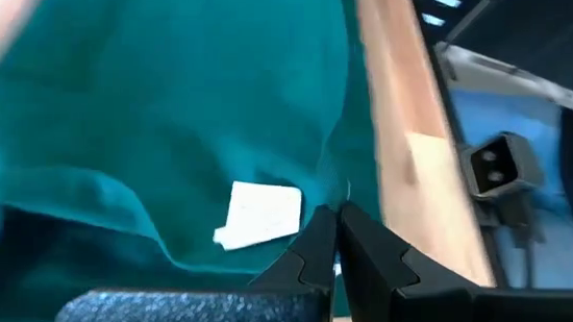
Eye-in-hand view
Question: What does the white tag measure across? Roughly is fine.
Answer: 4 cm

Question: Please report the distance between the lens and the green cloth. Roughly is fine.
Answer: 23 cm

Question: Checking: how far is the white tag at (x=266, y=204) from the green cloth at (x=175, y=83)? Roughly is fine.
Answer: 10 cm

